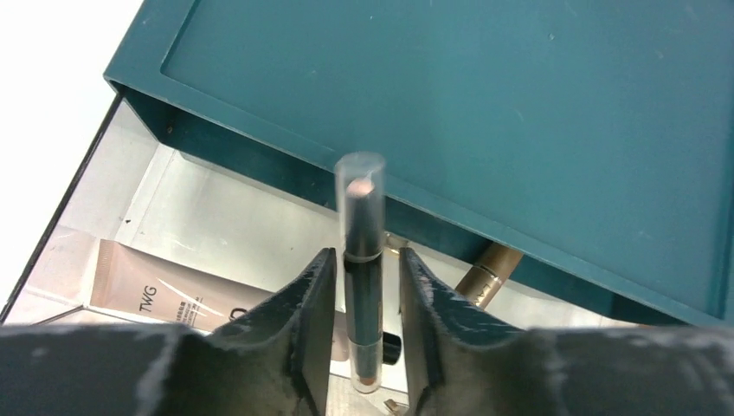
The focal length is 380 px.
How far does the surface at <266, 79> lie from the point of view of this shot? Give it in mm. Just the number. 139
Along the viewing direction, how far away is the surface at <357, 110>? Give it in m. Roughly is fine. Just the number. 0.15
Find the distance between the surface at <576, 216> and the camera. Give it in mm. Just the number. 182
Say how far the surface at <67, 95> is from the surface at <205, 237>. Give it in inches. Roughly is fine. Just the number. 5
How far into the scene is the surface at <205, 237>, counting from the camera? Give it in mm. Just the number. 277
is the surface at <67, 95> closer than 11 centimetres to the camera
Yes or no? No
